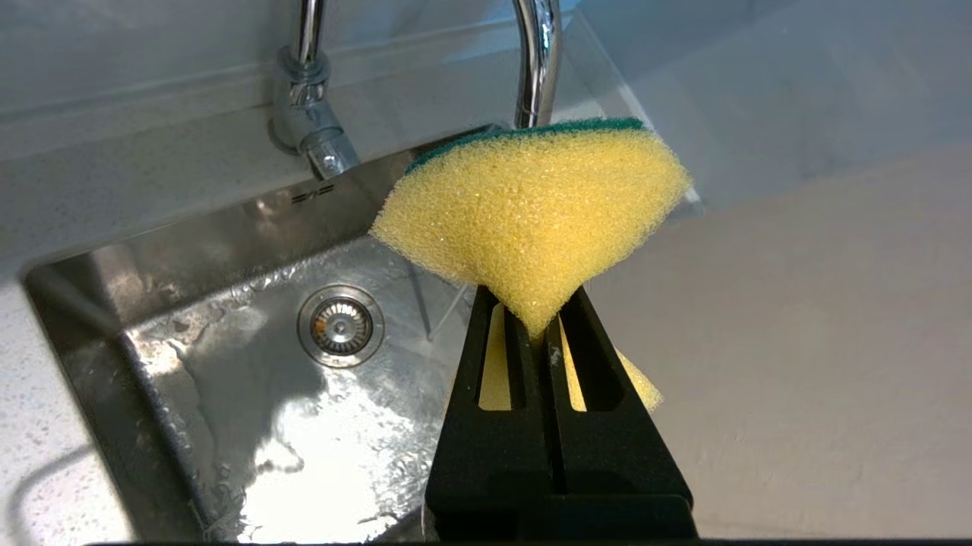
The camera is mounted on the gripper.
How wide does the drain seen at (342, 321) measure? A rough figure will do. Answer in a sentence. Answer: To fit around the drain seen at (342, 321), the fingers should spread 11 cm.
